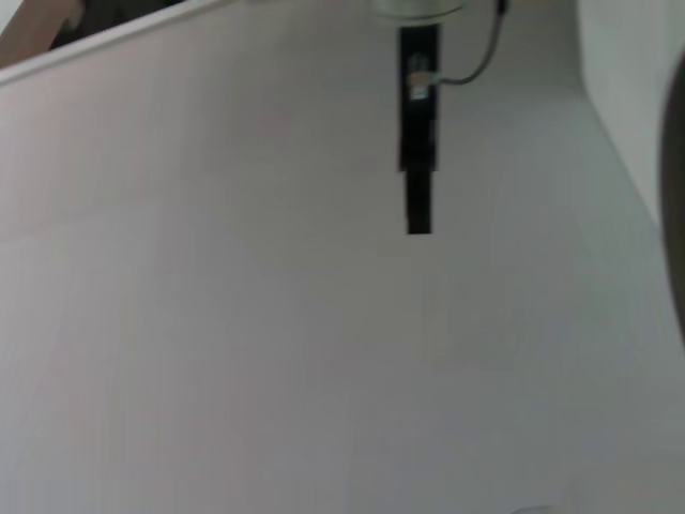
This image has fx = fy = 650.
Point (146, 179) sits 76 cm from the camera.
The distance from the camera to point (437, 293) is 58 cm.
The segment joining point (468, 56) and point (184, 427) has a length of 49 cm.
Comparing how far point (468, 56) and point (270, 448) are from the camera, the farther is point (468, 56).
